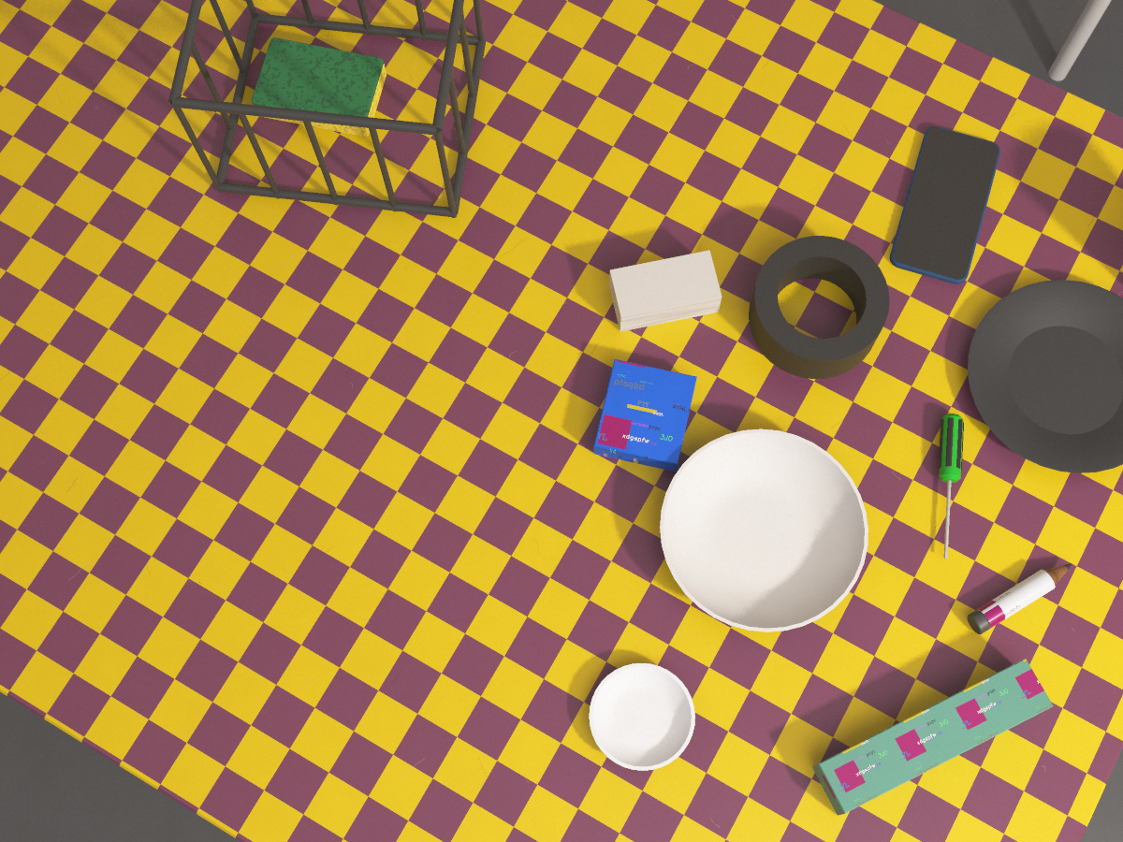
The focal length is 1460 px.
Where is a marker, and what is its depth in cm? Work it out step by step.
Pixel: (1015, 599)
Opposite edges: (971, 626), (1071, 564)
Span in pixels = sqrt((1071 - 971)^2 + (626 - 564)^2) = 118 px
True span ≈ 10.2 cm
Depth = focal length * true span / span in pixels = 1460 * 10.2 / 118 = 126.2 cm
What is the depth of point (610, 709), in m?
1.19
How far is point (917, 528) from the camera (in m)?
1.24
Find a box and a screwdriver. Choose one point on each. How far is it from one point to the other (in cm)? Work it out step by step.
Box: pixel (931, 737), depth ≈ 115.1 cm
Screwdriver: pixel (950, 459), depth ≈ 123.6 cm
Gap across the image ≈ 22.0 cm
Depth gap = 123.6 - 115.1 = 8.5 cm
Total distance = sqrt(gap across the image^2 + depth gap^2) = sqrt(22.0^2 + 8.5^2) = 23.6 cm
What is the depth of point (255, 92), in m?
1.34
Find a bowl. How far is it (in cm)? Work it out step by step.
Pixel: (642, 717)
Opposite edges: (604, 679), (679, 754)
Span in pixels = sqrt((679 - 604)^2 + (754 - 679)^2) = 106 px
True span ≈ 8.5 cm
Depth = focal length * true span / span in pixels = 1460 * 8.5 / 106 = 117.1 cm
